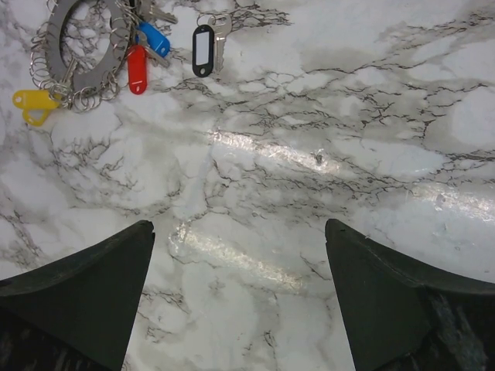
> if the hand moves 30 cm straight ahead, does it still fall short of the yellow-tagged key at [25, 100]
No
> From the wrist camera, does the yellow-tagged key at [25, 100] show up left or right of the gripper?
I'd say left.
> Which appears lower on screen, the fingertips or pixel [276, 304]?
Pixel [276, 304] is lower in the photo.
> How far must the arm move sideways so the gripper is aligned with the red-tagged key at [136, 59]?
Maybe 10.6 cm left.
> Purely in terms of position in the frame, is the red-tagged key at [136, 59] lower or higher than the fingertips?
The red-tagged key at [136, 59] is higher in the frame.
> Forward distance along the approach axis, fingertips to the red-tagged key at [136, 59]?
21.4 cm ahead.
